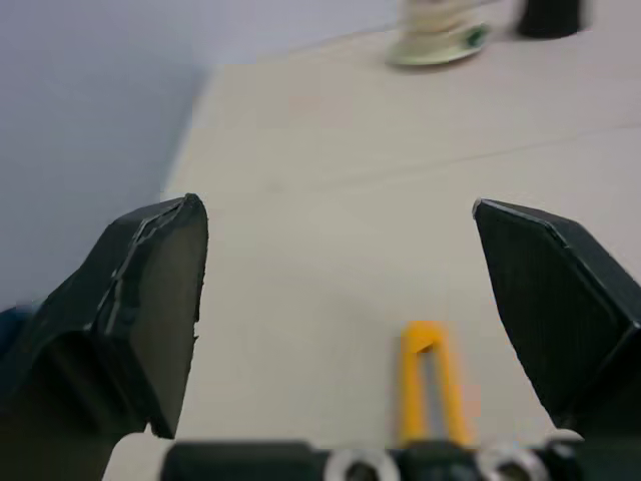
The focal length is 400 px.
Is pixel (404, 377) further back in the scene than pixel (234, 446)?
Yes.
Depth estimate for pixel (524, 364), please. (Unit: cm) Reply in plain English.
Somewhere near 7.9 cm.
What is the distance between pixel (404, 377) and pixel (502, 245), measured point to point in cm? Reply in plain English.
approx 13.9 cm
